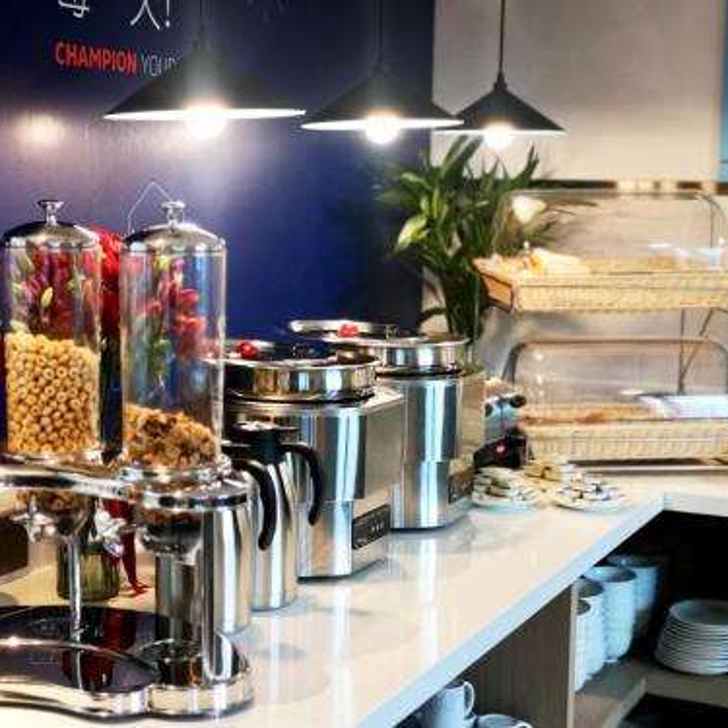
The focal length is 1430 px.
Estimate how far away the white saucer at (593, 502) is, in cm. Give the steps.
Edges: (552, 501), (627, 500)
Physical size ≈ 15.2 cm
Size in pixels = √((627 - 552)² + (501 - 500)²) = 75 px
Depth = focal length × physical size / size in pixels = 1430 × 15.2 / 75 = 289.8 cm
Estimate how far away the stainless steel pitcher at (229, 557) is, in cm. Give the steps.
Edges: (243, 460), (192, 623)
Physical size ≈ 24.5 cm
Size in pixels = √((243 - 192)² + (623 - 460)²) = 171 px
Depth = focal length × physical size / size in pixels = 1430 × 24.5 / 171 = 204.9 cm
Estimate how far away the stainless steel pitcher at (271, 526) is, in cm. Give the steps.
Edges: (255, 422), (288, 604)
Physical size ≈ 28.2 cm
Size in pixels = √((288 - 255)² + (604 - 422)²) = 185 px
Depth = focal length × physical size / size in pixels = 1430 × 28.2 / 185 = 218.0 cm
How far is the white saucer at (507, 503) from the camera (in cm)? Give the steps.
Edges: (472, 502), (539, 507)
Physical size ≈ 13.5 cm
Size in pixels = √((539 - 472)² + (507 - 502)²) = 67 px
Depth = focal length × physical size / size in pixels = 1430 × 13.5 / 67 = 288.1 cm
